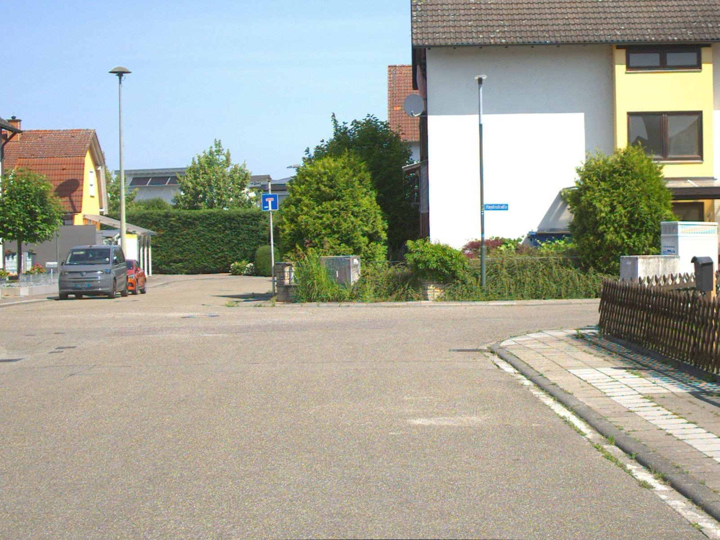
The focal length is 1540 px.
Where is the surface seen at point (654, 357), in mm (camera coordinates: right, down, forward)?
(3447, 1020, 17963)

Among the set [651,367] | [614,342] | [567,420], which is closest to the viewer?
[567,420]

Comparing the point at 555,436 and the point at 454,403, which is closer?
the point at 555,436

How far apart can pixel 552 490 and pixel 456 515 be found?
108cm

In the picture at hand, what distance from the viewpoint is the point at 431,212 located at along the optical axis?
48.4m

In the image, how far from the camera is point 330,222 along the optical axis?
42960mm

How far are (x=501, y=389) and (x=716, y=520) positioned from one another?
6.83 metres

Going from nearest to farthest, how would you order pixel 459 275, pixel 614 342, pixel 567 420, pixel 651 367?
pixel 567 420 → pixel 651 367 → pixel 614 342 → pixel 459 275

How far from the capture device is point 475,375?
16.6 meters

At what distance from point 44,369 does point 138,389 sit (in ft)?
10.2

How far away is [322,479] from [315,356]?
997 cm

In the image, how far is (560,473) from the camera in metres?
9.86

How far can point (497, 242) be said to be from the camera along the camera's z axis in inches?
1519

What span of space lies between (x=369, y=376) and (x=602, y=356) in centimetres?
332

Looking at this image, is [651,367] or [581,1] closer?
[651,367]

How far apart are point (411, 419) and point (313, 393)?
2.17 m

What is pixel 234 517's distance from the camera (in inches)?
323

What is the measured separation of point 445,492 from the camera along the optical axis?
29.5ft

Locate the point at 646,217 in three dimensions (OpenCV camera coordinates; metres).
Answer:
(6.56, -1.20, 35.21)

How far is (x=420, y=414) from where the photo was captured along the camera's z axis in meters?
12.9

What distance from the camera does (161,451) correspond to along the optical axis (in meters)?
10.7

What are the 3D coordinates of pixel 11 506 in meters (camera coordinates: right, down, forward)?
(-1.92, 1.29, 8.53)

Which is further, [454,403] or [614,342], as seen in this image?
[614,342]
